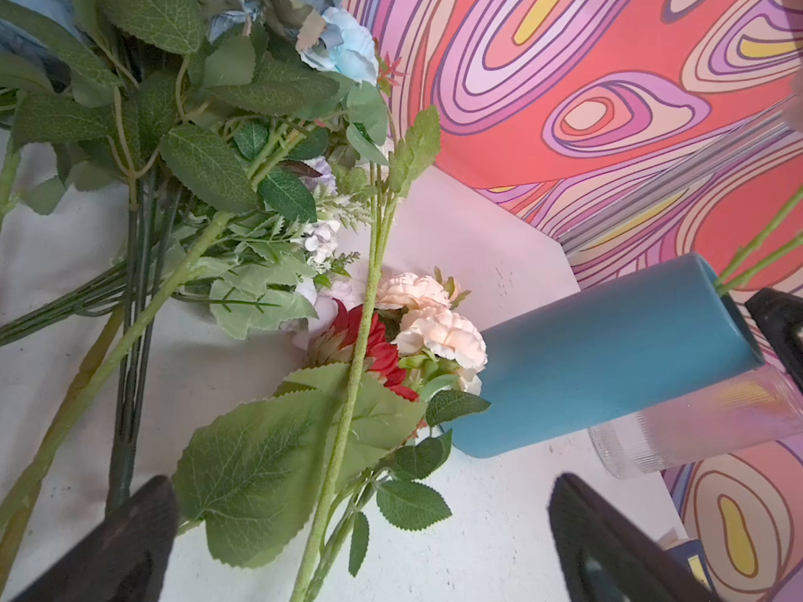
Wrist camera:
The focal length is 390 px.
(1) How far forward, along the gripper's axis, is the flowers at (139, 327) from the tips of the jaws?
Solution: 3.0 in
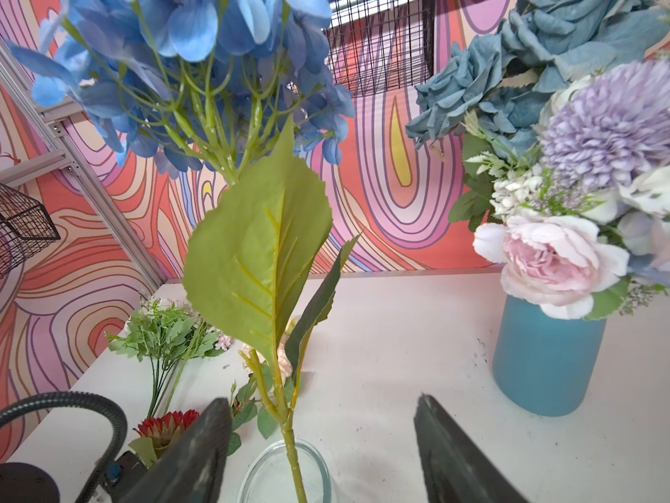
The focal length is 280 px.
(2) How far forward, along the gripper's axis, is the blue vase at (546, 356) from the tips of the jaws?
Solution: 6.1 in
